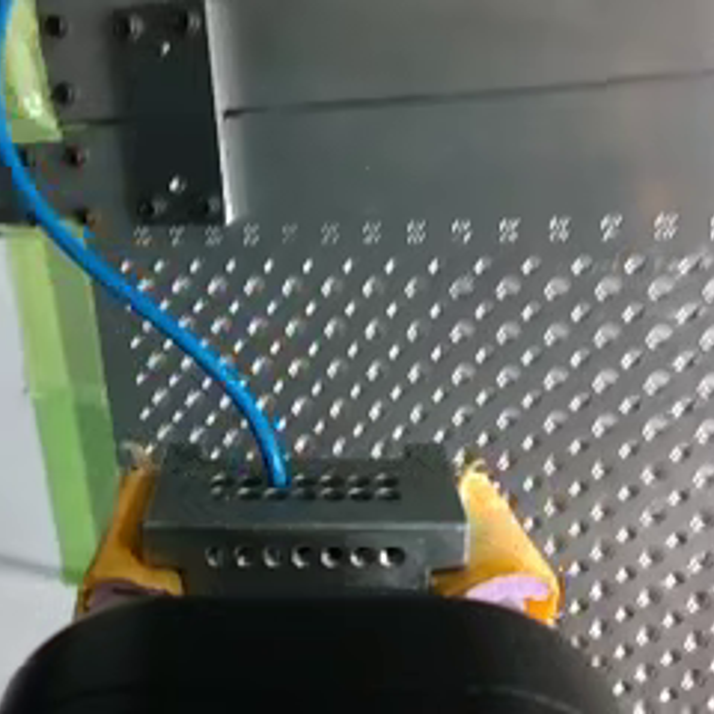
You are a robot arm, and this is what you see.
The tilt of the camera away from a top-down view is 25 degrees.
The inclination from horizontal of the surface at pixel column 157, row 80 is 2 degrees.
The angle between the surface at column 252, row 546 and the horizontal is 17 degrees.
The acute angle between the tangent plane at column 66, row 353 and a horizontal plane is 0 degrees.
